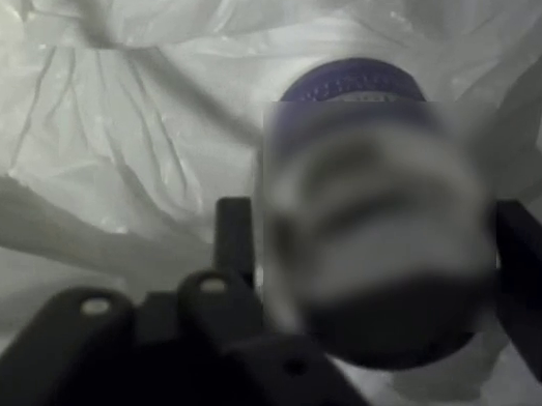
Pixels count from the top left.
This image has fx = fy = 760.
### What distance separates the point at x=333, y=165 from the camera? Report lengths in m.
The camera is 0.152m from the point at x=333, y=165.

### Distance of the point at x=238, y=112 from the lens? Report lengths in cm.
20.2cm or so.

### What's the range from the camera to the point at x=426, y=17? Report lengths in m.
Looks like 0.197m.

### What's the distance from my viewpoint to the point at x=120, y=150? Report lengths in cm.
Roughly 20.7cm from the viewpoint.

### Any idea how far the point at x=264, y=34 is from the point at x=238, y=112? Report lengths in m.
My estimate is 0.022m.

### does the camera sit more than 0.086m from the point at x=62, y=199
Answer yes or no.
Yes

